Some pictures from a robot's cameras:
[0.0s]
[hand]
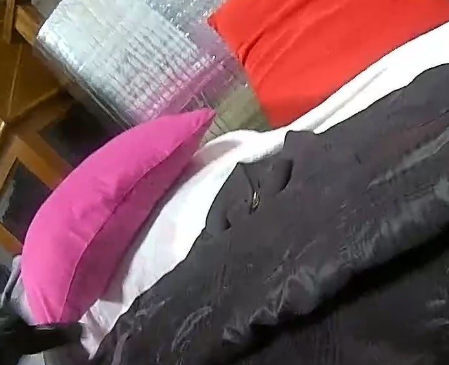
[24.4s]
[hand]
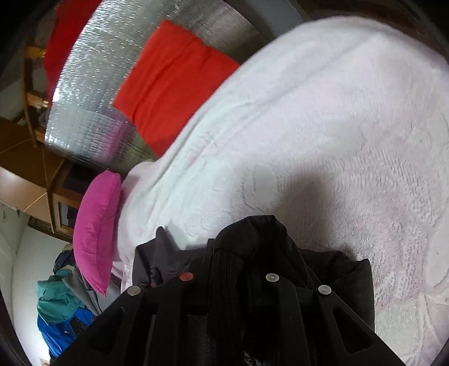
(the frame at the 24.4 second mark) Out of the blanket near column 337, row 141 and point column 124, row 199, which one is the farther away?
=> Point column 124, row 199 sits farther back.
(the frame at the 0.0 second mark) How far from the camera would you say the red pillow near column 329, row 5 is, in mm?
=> It's 646 mm away.
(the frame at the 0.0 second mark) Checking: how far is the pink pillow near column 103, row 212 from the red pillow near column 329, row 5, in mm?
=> Around 507 mm.
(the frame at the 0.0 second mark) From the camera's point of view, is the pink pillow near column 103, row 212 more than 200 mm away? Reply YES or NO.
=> YES.
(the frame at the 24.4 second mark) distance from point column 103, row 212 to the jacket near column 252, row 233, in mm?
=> approx 406 mm
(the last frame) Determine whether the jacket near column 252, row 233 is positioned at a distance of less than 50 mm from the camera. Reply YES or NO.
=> NO.
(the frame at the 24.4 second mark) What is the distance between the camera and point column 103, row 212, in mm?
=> Close to 352 mm.
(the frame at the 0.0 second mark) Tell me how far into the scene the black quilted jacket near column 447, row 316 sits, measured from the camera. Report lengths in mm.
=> Maybe 132 mm.
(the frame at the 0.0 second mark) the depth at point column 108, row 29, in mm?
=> Roughly 927 mm from the viewpoint.
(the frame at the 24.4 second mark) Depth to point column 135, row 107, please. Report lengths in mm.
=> Roughly 480 mm from the viewpoint.
